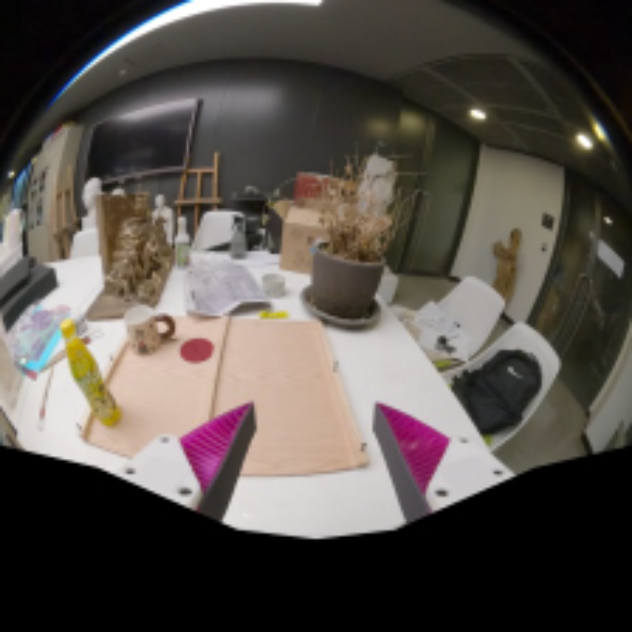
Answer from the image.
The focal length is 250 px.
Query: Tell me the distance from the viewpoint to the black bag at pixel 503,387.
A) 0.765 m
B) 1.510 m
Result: A
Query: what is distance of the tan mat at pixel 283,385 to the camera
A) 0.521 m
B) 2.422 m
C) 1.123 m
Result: A
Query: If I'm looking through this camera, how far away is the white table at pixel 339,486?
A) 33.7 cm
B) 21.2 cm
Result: A
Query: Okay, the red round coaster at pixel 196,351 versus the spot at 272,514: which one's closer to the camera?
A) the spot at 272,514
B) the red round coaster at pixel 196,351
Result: A
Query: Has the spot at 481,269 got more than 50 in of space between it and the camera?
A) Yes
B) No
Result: A
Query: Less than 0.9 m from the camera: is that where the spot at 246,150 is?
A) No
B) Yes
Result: A
